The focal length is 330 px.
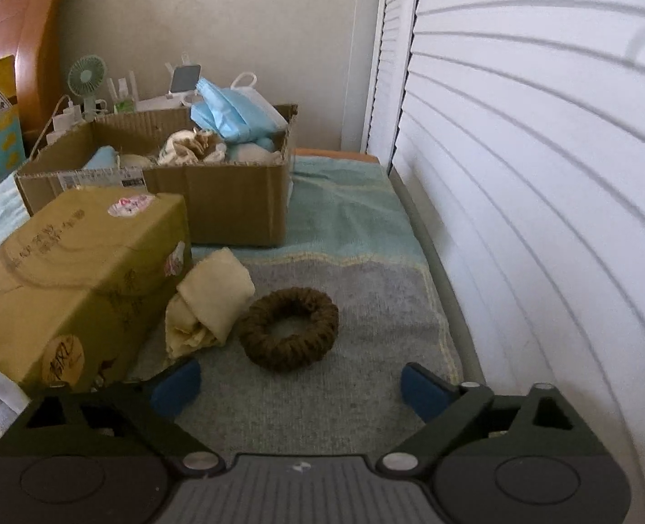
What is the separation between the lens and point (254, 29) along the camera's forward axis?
2.329 feet

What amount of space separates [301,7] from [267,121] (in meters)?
0.693

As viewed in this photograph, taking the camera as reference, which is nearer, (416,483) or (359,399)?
(416,483)

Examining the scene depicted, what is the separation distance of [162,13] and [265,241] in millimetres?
874

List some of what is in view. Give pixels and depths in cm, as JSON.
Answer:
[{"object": "brown scrunchie", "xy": [289, 334], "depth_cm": 15.4}]

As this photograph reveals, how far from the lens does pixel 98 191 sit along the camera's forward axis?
166mm

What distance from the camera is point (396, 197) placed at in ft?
1.040

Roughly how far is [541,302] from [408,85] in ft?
1.034

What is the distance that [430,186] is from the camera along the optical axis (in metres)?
0.290

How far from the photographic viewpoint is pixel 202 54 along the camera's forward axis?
73.9 cm

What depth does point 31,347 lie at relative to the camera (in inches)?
3.25

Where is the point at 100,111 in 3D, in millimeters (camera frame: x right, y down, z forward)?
(-526, -378, 629)

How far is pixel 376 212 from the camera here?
0.917 feet

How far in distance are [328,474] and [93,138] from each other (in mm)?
381

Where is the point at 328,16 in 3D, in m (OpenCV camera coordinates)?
(0.027, -0.629, 0.695)

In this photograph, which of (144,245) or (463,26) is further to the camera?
(463,26)

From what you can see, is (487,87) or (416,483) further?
(487,87)

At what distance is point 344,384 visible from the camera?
0.147 m
